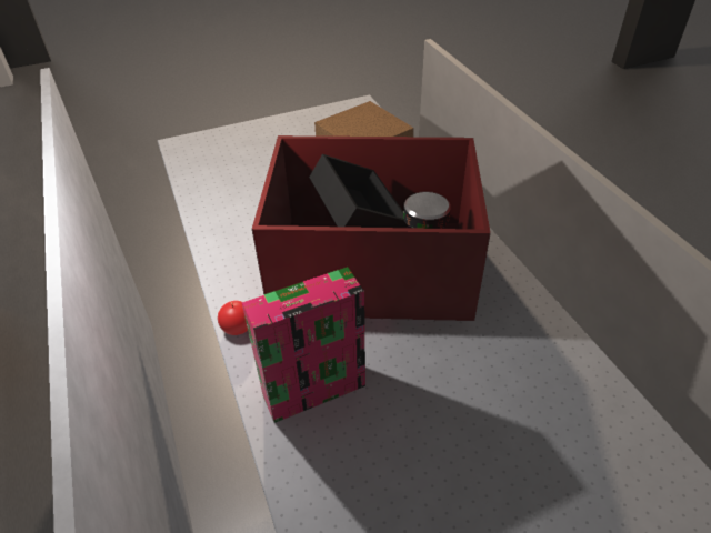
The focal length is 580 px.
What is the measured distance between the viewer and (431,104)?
1825mm

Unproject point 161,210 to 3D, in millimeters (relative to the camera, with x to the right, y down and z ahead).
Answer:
(-845, -245, 2546)

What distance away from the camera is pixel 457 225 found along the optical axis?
4.331 ft

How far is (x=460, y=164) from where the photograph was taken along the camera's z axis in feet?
3.999

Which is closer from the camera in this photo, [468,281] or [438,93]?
[468,281]

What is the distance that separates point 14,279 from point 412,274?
6.103 feet

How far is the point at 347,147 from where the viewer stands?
1203 millimetres

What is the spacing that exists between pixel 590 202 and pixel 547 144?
0.178 metres

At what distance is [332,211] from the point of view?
1.079m

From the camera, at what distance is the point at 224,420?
178.1 centimetres

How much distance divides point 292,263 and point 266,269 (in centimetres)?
5.2

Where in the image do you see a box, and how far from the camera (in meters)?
(308,342), 0.870 meters

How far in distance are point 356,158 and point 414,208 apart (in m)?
0.224

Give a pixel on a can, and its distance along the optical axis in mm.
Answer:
(427,211), 1057 mm

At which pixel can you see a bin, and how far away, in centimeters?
(361, 192), 122.7 centimeters

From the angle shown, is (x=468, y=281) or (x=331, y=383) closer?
(x=331, y=383)

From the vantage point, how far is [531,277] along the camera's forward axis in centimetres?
120.1

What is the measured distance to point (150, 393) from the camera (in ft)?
4.930

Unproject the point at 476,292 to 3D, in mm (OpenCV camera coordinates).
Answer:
(220, 48, 1064)
